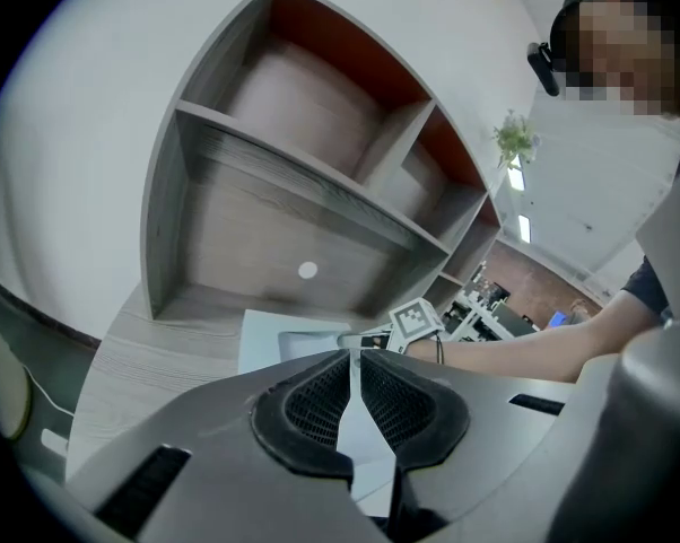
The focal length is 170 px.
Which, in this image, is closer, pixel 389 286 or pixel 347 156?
pixel 347 156

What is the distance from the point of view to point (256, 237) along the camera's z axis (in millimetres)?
348

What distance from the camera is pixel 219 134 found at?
20.7 cm

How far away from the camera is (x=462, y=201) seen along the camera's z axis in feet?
1.336

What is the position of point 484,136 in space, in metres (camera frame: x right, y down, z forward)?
(0.502, -0.479, 0.382)

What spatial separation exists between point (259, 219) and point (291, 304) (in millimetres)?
251

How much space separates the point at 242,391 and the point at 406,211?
50.9 centimetres

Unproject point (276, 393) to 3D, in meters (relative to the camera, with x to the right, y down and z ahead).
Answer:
(-0.028, 0.053, 0.063)

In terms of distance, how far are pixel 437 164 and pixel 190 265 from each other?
2.252 feet

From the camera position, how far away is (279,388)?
0.066 meters

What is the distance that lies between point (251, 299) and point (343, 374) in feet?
1.262

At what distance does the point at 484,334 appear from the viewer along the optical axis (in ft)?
7.768

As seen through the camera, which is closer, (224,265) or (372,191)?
(372,191)

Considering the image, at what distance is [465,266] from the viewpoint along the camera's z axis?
586 mm

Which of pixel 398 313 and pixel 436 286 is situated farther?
pixel 436 286

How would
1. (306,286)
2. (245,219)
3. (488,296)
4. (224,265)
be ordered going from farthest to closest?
(488,296), (306,286), (224,265), (245,219)

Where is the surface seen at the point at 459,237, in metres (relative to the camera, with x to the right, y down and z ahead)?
(0.330, -0.093, 0.407)

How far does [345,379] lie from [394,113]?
44.0cm

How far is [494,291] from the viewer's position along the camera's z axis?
203.4 centimetres

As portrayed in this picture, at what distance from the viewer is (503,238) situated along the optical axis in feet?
11.501

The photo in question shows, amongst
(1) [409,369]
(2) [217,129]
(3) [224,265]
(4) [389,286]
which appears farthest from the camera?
(4) [389,286]

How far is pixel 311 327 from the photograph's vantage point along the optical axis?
0.355 meters

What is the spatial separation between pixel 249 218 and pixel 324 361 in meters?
0.329
